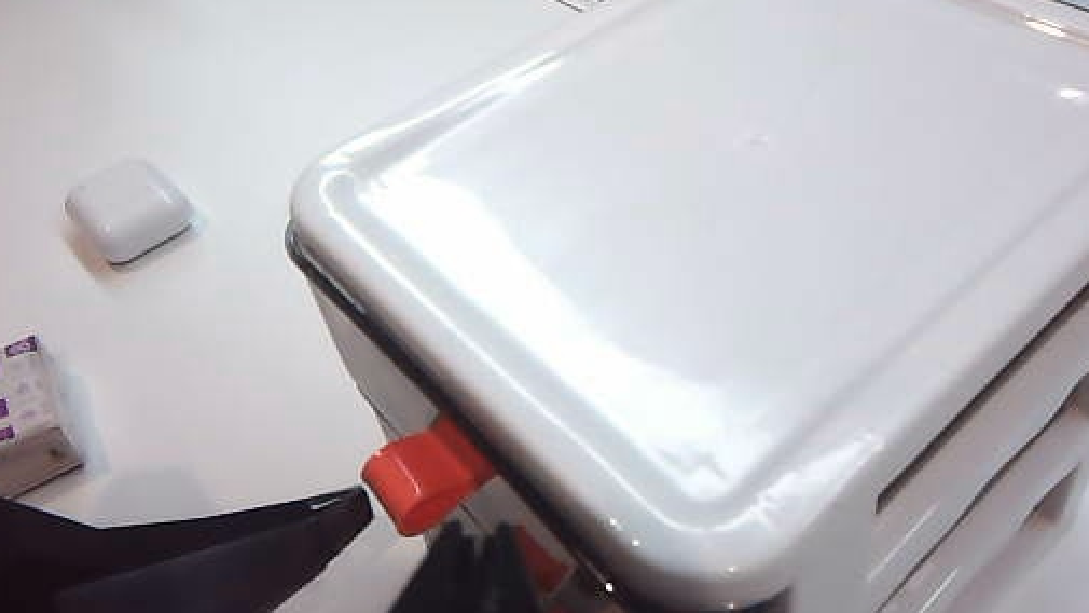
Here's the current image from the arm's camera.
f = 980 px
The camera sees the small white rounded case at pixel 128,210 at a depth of 17 in.
